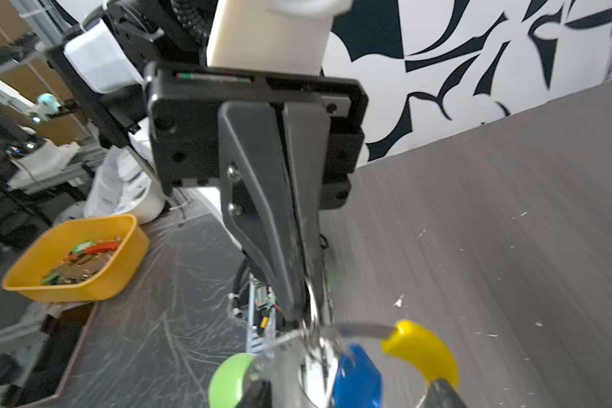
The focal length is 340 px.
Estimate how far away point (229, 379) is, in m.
0.430
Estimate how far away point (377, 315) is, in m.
0.481
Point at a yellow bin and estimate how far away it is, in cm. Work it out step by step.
Position in the image: (49, 251)
Endpoints: (10, 268), (146, 253)
Size in the image = √((146 - 10)² + (268 - 253)²) = 137 px
Physical size ≈ 25.5 cm
Depth = focal length · physical size / size in the image = 340 · 25.5 / 137 = 63.3 cm
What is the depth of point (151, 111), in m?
0.129
